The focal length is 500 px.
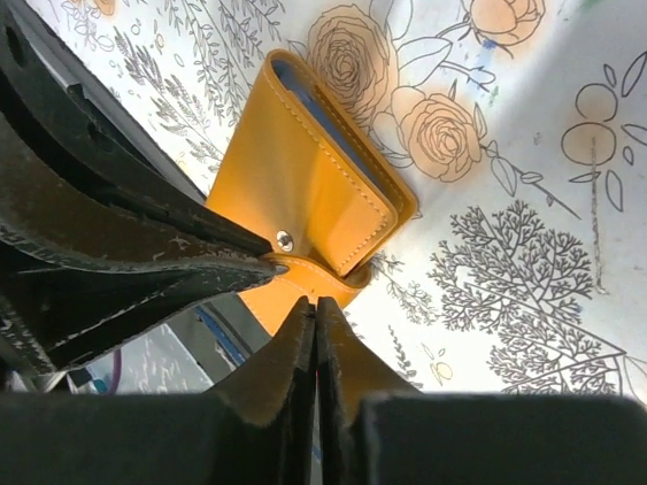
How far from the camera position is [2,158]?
0.274 feet

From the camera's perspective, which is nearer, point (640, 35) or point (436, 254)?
point (640, 35)

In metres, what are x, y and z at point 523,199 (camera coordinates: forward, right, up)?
(0.141, 0.057, 0.012)

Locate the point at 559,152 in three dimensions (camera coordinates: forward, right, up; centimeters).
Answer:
(12.9, 6.1, 2.3)

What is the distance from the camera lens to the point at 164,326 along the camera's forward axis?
39.3 cm

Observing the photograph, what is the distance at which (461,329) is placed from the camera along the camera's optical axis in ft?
0.580

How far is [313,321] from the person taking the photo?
12.6cm

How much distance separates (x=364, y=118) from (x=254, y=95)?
4.1 cm

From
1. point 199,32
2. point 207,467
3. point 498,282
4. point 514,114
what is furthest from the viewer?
point 199,32

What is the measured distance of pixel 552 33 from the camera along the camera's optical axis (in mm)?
119

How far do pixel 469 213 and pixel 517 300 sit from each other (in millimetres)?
31

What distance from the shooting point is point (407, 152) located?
163 millimetres

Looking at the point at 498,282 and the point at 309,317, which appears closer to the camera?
the point at 309,317

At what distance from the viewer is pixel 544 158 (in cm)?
13.2

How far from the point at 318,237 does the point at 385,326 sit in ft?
0.165

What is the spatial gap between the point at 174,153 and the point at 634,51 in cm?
22.6

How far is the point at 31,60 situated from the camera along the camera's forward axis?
0.106m

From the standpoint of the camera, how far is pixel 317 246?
7.38 inches

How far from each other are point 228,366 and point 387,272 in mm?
176

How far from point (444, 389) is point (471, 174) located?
9.1 centimetres

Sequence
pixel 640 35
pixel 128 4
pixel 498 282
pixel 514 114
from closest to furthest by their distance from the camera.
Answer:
1. pixel 640 35
2. pixel 514 114
3. pixel 498 282
4. pixel 128 4

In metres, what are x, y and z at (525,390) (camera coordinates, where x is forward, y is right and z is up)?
(0.167, 0.068, -0.050)
